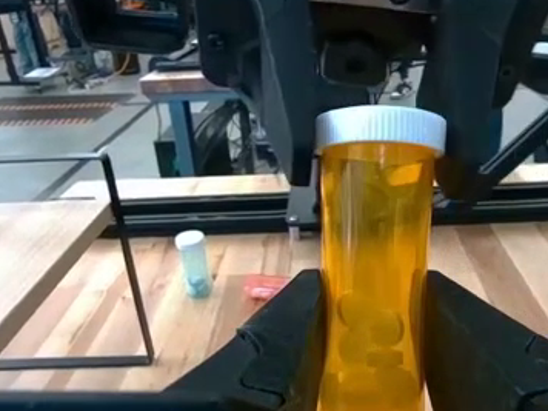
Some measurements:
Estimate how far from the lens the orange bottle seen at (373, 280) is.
About 9.2 cm.
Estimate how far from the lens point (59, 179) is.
About 297.5 cm.
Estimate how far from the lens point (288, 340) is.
About 7.2 cm.
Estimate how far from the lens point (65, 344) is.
About 45.2 cm.
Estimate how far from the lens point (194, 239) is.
About 48.0 cm.
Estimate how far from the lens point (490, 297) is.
About 44.1 cm.
